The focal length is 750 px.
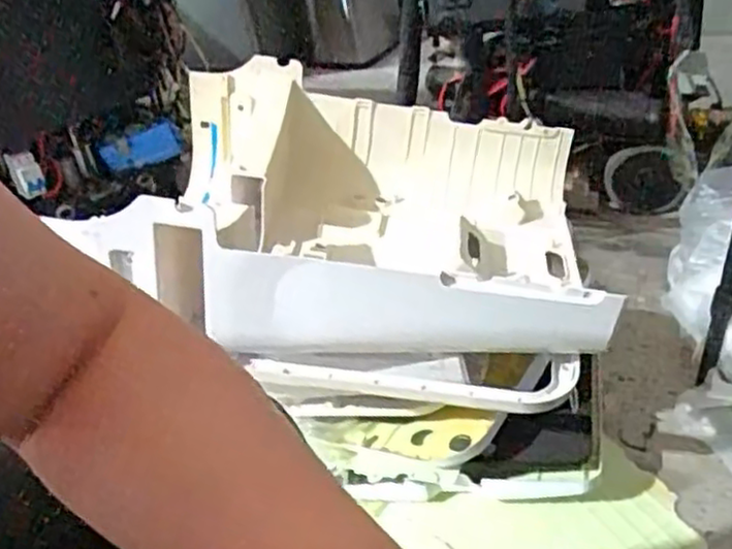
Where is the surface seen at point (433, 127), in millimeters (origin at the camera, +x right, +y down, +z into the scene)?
(94, -206, 1052)

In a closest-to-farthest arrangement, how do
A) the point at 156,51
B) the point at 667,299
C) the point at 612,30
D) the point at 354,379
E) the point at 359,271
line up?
1. the point at 359,271
2. the point at 354,379
3. the point at 667,299
4. the point at 612,30
5. the point at 156,51

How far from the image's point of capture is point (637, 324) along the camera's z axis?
1158 millimetres

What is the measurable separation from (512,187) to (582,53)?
1.191 ft

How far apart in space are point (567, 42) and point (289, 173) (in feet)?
1.714

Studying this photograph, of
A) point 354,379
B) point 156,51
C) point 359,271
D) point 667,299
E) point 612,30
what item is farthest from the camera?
point 156,51

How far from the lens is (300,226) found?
43.69 inches

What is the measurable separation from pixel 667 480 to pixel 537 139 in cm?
47.2

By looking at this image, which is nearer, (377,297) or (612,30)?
(377,297)

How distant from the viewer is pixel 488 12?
49.24 inches

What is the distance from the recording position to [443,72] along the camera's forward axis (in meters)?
1.409

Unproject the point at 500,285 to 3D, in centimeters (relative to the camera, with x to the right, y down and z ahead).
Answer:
(12.8, 1.0, 71.4)

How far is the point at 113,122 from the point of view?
1460 mm

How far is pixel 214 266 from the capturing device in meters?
0.712

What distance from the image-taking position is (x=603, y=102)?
1.279 metres

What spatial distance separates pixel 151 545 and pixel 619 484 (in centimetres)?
75.9

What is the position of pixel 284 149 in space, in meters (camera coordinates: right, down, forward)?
(-0.119, -0.184, 1.102)

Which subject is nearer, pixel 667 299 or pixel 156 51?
pixel 667 299

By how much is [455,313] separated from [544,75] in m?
0.718

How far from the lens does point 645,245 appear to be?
134.5cm

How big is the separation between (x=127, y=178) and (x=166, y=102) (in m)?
0.173

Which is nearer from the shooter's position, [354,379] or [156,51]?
[354,379]

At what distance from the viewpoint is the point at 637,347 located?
1.127 metres
